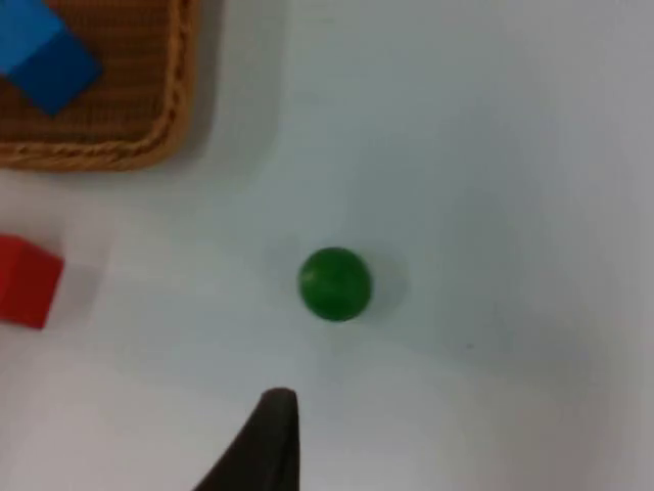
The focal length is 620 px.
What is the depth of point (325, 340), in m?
0.372
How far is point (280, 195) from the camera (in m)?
0.404
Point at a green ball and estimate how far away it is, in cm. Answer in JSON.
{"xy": [334, 280], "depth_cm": 34.5}
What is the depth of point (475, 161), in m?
0.393
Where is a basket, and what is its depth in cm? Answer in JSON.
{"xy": [128, 122], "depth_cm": 42.0}
